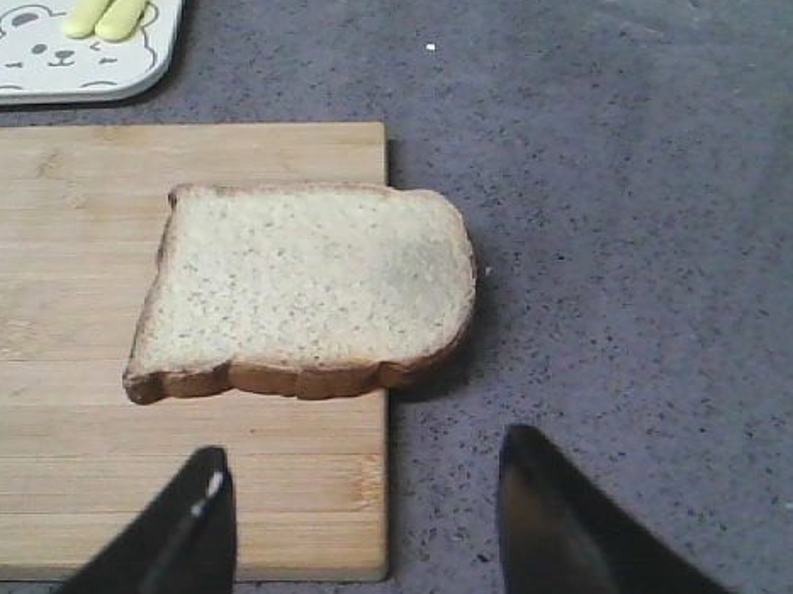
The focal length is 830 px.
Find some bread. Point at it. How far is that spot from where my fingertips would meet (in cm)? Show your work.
Where the fingertips would meet: pixel (378, 500), depth ≈ 11.7 cm
Bread: pixel (311, 291), depth ≈ 35.0 cm
Forward = object depth - fingertip depth = 35.0 - 11.7 = 23.3 cm
Right of the fingertips ≈ -2.2 cm
Down from the fingertips ≈ -2.3 cm
Distance = sqrt(forward^2 + right^2 + down^2) = sqrt(23.3^2 + (-2.2)^2 + (-2.3)^2) = 23.5 cm
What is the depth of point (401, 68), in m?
0.50
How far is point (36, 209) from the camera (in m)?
0.41
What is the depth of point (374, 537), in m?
0.29
